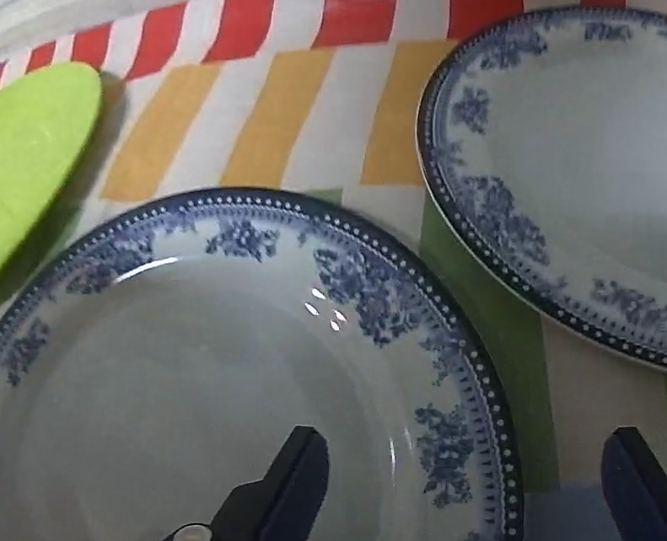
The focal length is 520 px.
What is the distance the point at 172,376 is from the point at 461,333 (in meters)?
0.102

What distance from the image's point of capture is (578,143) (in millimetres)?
194

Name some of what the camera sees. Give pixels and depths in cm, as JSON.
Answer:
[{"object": "large blue-patterned plate", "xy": [205, 389], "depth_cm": 17.2}]

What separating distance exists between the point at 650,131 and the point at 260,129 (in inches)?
7.10

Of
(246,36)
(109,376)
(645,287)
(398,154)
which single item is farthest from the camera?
(246,36)

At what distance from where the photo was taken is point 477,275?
0.172m

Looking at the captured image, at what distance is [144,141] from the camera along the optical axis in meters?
0.260

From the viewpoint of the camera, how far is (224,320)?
0.601 feet

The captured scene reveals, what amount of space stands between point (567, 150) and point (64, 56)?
36.6 centimetres

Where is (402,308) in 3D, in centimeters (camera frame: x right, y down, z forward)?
(2.1, 1.2, 15.9)

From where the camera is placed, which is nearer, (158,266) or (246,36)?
(158,266)

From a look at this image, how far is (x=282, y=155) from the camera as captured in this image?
0.228 m

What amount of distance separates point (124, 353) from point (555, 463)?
0.156 metres

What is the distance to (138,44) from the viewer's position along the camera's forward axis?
0.319 metres

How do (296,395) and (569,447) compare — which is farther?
(296,395)

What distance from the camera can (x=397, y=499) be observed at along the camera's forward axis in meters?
0.137

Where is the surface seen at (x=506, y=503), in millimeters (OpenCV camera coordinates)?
(42, 61, 119)

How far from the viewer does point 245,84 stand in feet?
0.880
